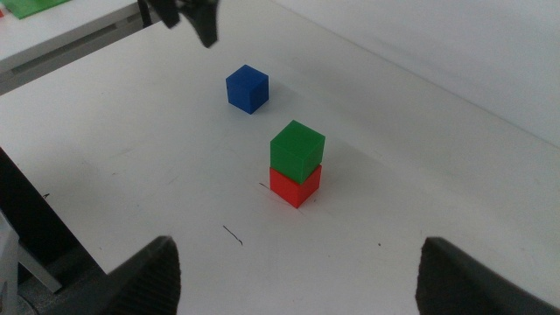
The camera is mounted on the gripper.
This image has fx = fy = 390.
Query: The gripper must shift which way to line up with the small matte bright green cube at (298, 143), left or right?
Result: right
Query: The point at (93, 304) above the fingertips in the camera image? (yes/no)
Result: no
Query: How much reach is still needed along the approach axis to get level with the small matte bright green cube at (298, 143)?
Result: approximately 36.2 cm
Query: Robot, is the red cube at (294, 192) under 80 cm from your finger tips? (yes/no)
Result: yes
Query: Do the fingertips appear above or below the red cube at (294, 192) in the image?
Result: below
